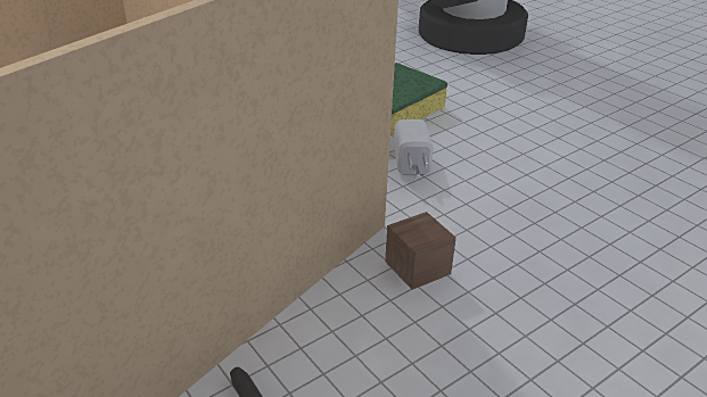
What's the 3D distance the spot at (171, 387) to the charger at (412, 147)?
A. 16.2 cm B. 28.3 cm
B
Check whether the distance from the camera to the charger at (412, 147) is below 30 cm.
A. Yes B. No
B
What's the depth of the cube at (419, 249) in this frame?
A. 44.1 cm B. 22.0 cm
A
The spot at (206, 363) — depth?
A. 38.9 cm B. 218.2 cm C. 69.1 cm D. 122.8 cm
A
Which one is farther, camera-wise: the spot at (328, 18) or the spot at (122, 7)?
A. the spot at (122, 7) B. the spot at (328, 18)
A
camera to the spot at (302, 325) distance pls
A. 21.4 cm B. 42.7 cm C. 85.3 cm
B
